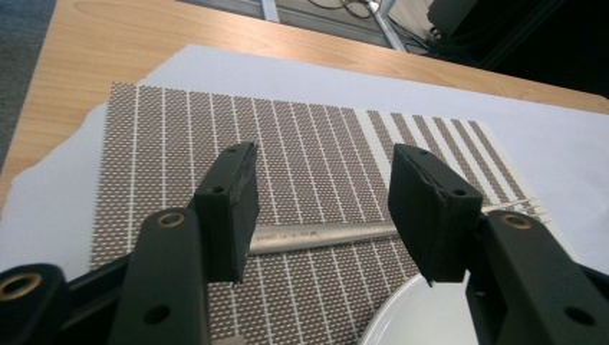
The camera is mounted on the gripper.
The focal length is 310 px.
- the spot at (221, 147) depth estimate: 6.5 inches
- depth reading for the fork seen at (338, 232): 6.3 inches
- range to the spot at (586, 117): 15.8 inches
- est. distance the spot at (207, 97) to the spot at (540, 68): 66.8 inches
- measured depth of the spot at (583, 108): 18.7 inches
